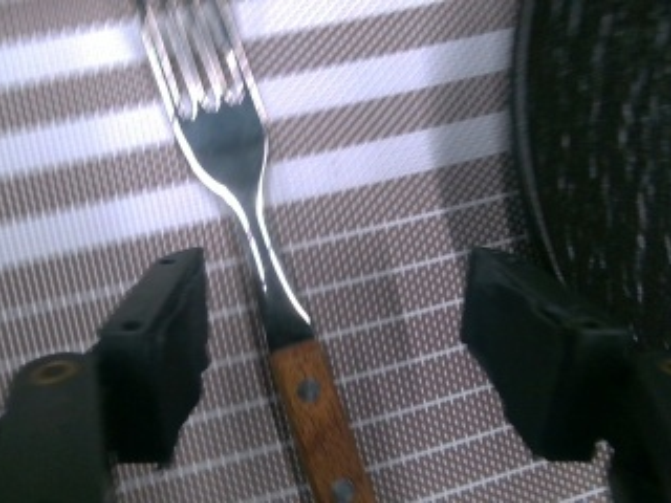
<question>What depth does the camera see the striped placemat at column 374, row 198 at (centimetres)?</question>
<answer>12.7 centimetres.</answer>
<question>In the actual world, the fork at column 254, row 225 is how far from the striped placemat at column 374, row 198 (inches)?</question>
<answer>1.3 inches.</answer>
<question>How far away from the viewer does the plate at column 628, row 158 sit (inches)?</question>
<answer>5.0 inches.</answer>
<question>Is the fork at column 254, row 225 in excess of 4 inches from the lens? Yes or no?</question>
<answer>Yes.</answer>
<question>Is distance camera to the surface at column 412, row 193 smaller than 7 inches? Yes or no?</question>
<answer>Yes.</answer>
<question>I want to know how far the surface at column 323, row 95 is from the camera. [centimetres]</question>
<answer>12.4 centimetres.</answer>
